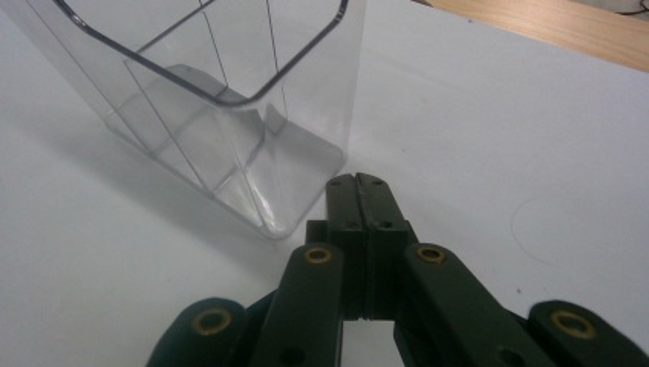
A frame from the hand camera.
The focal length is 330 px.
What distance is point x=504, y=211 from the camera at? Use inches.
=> The camera is 6.1 in from point x=504, y=211.
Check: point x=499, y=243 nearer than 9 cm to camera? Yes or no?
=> no
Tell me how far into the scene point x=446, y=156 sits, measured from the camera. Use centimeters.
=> It's roughly 17.1 cm from the lens.
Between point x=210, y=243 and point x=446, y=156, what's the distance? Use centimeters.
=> About 12.3 cm, straight-line.
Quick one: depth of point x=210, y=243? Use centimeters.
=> Maybe 14.7 cm.
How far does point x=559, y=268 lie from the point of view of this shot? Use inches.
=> It's roughly 5.6 in from the lens.
